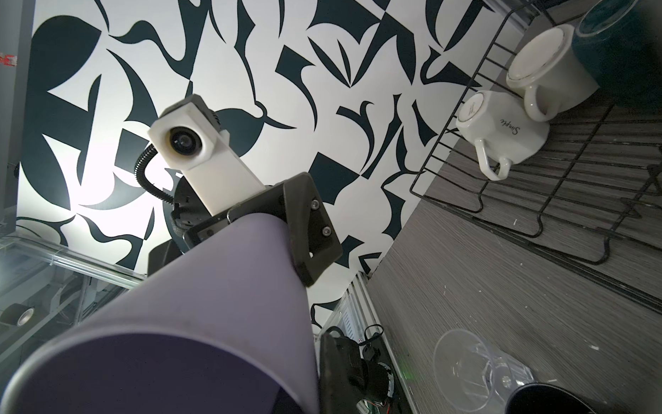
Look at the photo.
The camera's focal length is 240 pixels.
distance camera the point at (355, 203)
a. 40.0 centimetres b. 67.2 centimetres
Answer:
b. 67.2 centimetres
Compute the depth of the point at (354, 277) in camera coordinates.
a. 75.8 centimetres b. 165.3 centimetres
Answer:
a. 75.8 centimetres
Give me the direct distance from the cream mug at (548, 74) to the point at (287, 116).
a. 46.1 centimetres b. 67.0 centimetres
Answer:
a. 46.1 centimetres
